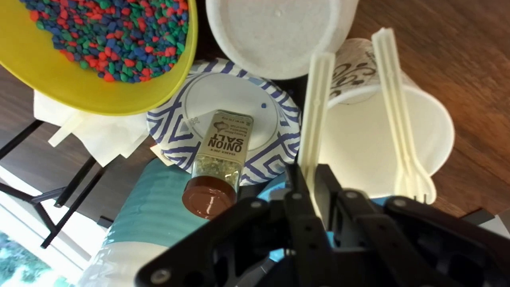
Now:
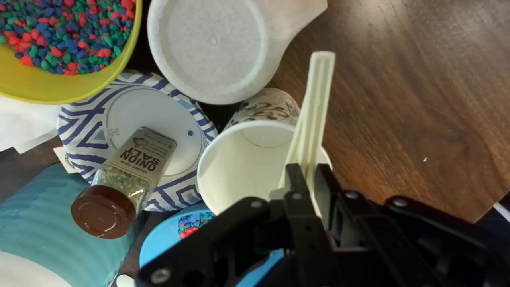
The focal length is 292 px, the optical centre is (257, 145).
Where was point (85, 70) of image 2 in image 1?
[158, 72]
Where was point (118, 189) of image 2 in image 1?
[215, 175]
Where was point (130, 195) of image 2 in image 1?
[226, 178]
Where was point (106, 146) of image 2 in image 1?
[191, 135]
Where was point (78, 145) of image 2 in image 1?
[169, 140]
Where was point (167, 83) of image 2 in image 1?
[234, 65]
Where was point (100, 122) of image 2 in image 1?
[181, 115]
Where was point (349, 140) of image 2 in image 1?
[440, 71]
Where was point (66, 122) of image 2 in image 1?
[154, 123]
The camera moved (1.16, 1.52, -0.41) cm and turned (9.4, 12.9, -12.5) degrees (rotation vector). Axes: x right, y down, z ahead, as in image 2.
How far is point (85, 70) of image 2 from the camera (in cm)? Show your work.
Same point in image 1: (158, 72)
Lens distortion: small
Corrected for the turn = (158, 72) rotated by (-9.4, -12.9, 12.5) degrees = (98, 88)
Disparity in y = 88 - 70 = 18 px
Pixels from centre = 88 - 145 = -57 px
Depth = (focal length * move down - pixels from centre * move ahead) / disparity = (292 * 1.52 - (-57) * (-0.41)) / 18 = (443.84 - 23.37) / 18 = 420.47 / 18 = 23.4 cm
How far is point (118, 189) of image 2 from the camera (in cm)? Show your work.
Same point in image 1: (215, 175)
Lens distortion: small
Corrected for the turn = (215, 175) rotated by (-9.4, -12.9, 12.5) degrees = (131, 210)
Disparity in y = 210 - 189 = 21 px
Pixels from centre = 210 - 145 = 65 px
Depth = (focal length * move down - pixels from centre * move ahead) / disparity = (292 * 1.52 - 65 * (-0.41)) / 21 = (443.84 - (-26.65)) / 21 = 470.49 / 21 = 22.4 cm
